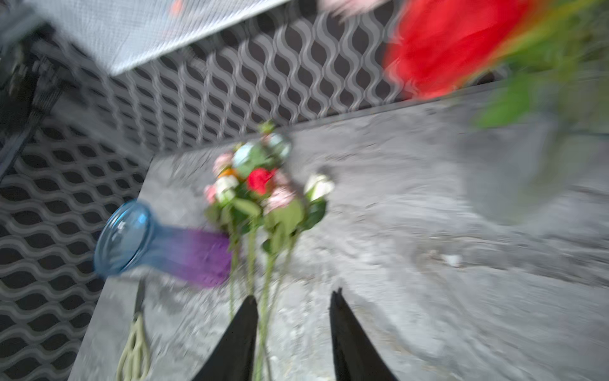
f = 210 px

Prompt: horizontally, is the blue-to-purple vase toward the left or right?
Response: left

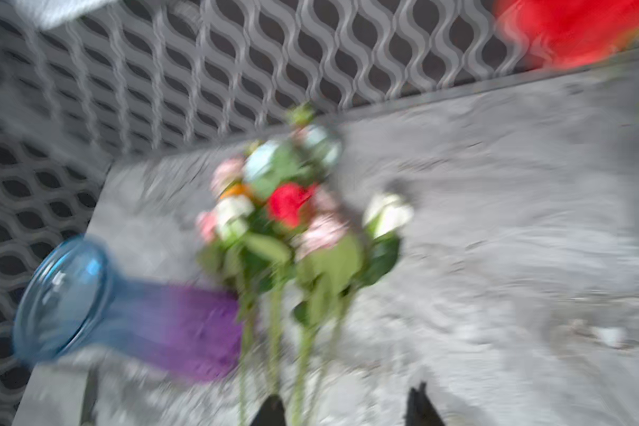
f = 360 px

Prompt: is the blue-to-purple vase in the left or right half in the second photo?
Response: left

